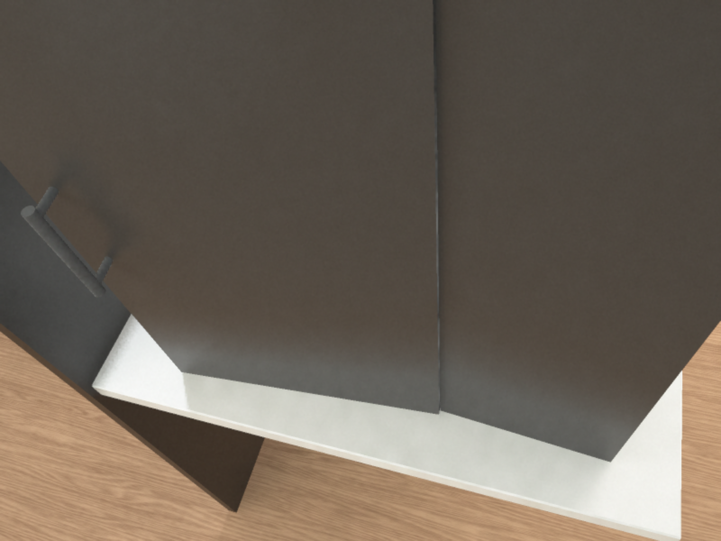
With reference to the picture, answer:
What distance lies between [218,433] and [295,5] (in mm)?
1026

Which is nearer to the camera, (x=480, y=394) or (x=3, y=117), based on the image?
(x=3, y=117)

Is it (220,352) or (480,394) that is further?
(220,352)

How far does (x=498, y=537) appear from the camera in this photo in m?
1.261

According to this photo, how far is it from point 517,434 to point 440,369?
0.148 m

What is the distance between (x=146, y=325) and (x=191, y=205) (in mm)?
267

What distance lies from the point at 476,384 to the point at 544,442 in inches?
5.24

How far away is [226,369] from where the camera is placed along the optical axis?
736 millimetres

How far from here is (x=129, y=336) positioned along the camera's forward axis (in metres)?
0.823

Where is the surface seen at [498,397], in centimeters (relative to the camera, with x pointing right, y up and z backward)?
(14.3, -13.1, -62.6)

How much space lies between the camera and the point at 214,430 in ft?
3.819

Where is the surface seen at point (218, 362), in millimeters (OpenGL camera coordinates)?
(-169, -109, -722)

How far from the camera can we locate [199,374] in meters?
0.774

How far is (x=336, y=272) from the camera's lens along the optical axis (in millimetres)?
494

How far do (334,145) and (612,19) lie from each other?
168mm

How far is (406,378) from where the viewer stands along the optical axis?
643mm

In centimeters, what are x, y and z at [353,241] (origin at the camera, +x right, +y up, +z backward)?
(-0.5, 2.2, -45.1)

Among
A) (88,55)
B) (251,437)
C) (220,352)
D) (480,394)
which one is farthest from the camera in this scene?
(251,437)

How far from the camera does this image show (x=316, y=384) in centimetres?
71.5

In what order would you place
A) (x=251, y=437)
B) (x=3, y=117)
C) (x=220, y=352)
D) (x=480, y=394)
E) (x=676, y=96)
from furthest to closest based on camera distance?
(x=251, y=437)
(x=220, y=352)
(x=480, y=394)
(x=3, y=117)
(x=676, y=96)

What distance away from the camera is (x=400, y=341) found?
0.573 metres

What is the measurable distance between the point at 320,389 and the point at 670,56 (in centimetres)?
55.0

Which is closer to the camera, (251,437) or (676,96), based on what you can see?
(676,96)
